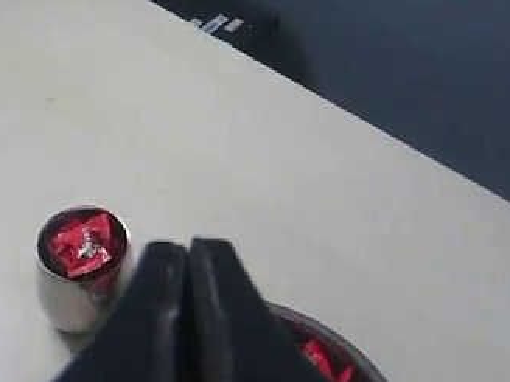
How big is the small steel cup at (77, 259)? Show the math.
Physical span: about 8.6 cm
Opposite edges: (57, 326), (94, 207)
Span in the image = sqrt((94 - 57)^2 + (326 - 207)^2) = 125 px
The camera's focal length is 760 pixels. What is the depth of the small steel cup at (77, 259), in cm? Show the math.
Depth = focal length * physical span / span in the image = 760 * 8.6 / 125 = 52.3 cm
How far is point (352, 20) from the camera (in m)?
1.143
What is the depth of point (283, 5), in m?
1.231
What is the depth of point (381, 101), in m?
1.183
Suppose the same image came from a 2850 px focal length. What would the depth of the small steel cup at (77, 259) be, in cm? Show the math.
Depth = focal length * physical span / span in the image = 2850 * 8.6 / 125 = 196.1 cm
